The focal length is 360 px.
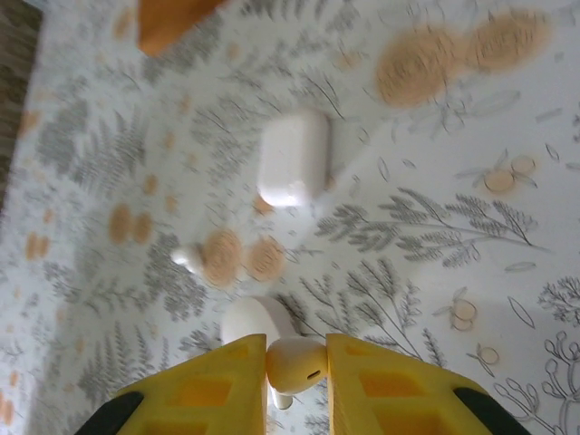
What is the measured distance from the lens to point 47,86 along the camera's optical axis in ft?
1.710

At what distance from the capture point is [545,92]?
0.153 metres

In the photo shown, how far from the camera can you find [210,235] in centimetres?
26.4

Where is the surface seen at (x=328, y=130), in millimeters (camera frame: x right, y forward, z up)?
(21, 209, 51)

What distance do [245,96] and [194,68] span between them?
0.078 metres

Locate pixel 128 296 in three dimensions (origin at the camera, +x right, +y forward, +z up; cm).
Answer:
(-14.7, 31.5, -7.1)

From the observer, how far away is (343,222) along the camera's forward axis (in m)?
0.201

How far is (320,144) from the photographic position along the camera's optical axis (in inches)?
7.98

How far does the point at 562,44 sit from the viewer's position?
0.499 ft

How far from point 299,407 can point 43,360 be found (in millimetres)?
348

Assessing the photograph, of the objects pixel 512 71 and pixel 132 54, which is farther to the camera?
pixel 132 54

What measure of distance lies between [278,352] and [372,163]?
133 millimetres

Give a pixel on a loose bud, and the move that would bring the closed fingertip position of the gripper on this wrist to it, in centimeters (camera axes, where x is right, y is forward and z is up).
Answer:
(188,258), offset (-7.7, 16.4, 0.5)

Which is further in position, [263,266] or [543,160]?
[263,266]

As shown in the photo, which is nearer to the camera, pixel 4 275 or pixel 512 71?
pixel 512 71

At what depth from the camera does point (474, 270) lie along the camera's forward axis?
159 millimetres

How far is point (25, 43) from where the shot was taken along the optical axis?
626 mm
